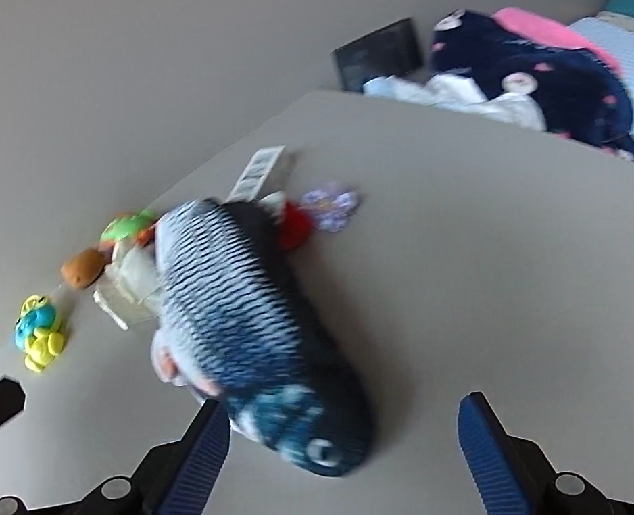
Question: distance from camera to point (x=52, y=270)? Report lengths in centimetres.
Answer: About 38.3 cm.

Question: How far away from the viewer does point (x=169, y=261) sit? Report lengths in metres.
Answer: About 0.230 m.

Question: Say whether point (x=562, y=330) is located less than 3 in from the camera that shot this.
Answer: No.

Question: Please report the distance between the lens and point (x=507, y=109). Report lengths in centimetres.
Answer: About 42.2 cm.

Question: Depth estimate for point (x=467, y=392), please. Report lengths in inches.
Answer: About 7.4 in.

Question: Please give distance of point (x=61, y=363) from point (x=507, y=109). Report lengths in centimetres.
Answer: About 52.5 cm.

